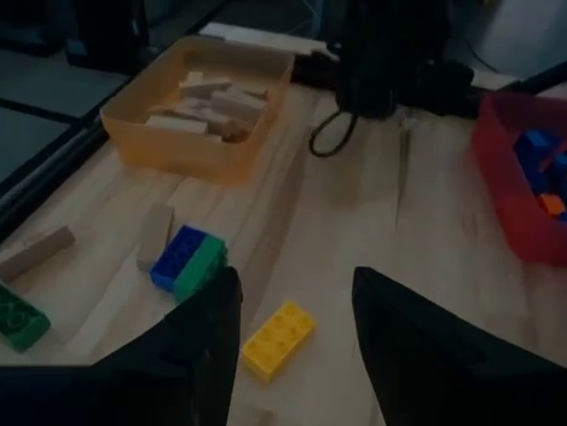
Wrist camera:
In a photo editor, should I drag the green block at (x=5, y=314) right or left to bring it horizontally closer to the small yellow plastic brick at (x=277, y=339)?

Right

A cursor meant for the small yellow plastic brick at (x=277, y=339) was placed on the green block at (x=5, y=314) by mistake. Which direction, as seen in this photo, corrects it: left or right?

Right

